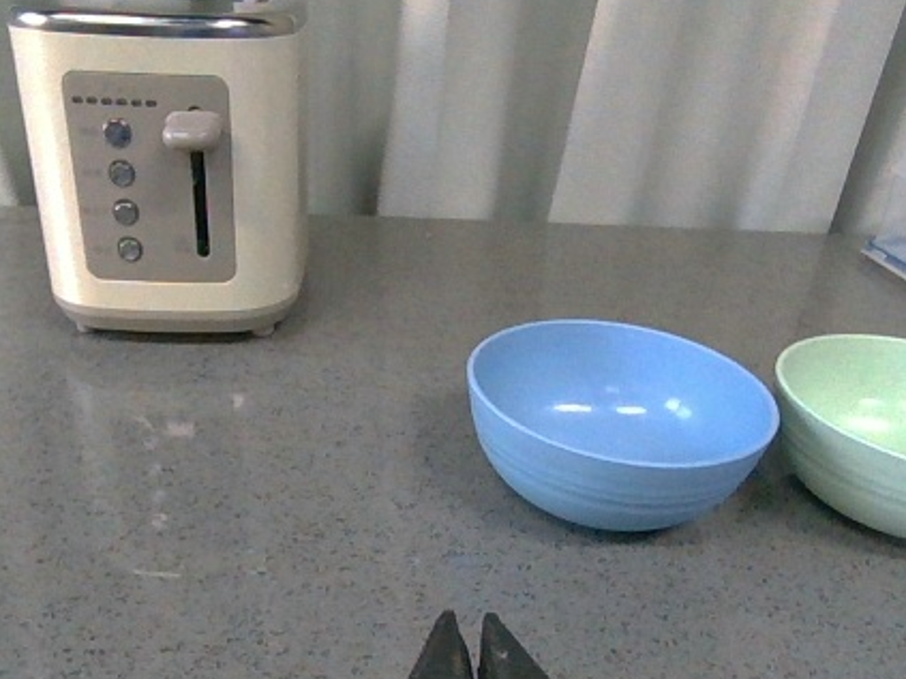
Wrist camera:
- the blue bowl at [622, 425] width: 11.4 centimeters
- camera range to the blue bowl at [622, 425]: 42.5 centimeters
